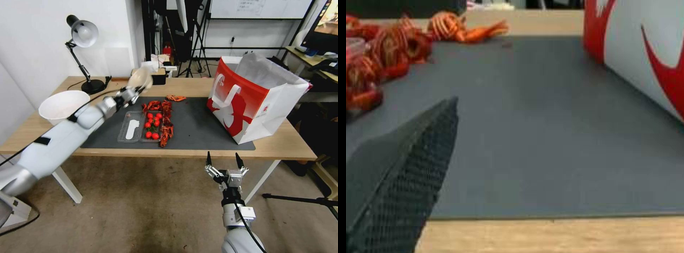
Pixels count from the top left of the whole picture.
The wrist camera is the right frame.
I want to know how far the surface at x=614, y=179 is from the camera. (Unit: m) 0.226 metres.
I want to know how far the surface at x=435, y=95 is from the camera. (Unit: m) 0.371 metres.
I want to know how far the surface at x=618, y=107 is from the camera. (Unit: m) 0.317 metres.
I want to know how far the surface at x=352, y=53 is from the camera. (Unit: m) 0.405 metres.
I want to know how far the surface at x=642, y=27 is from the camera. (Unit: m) 0.311 metres.
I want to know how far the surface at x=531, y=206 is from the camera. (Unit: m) 0.211 metres.
